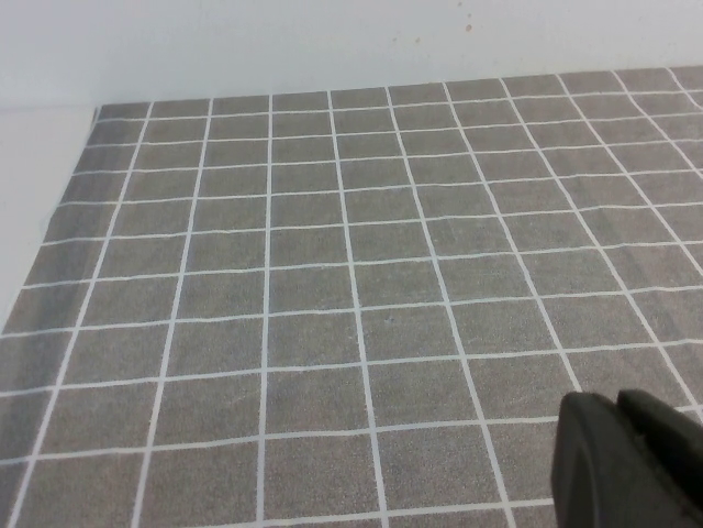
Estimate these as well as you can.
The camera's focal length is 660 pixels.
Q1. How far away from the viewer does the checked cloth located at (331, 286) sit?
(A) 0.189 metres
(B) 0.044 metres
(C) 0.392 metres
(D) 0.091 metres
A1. C

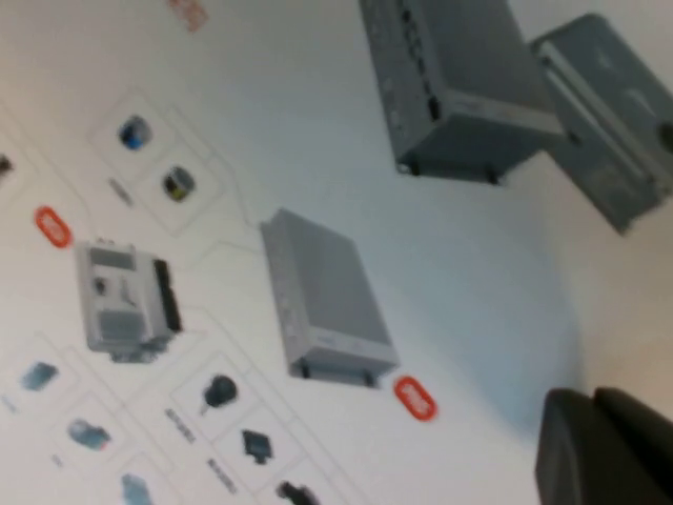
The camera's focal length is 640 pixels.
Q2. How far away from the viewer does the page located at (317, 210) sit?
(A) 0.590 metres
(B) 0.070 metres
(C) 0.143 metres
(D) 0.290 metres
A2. C

